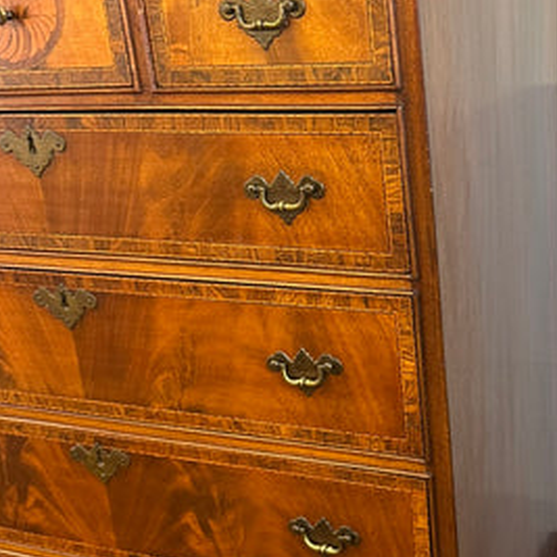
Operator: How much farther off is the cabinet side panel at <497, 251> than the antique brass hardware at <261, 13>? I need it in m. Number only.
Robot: 0.26
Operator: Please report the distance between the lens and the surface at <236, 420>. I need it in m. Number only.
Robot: 1.68
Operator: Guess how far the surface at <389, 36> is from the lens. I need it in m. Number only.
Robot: 1.46
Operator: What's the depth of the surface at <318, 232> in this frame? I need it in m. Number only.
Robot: 1.56
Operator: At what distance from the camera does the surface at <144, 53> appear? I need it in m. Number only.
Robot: 1.55
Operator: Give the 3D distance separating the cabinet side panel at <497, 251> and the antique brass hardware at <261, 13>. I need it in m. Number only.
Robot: 0.43
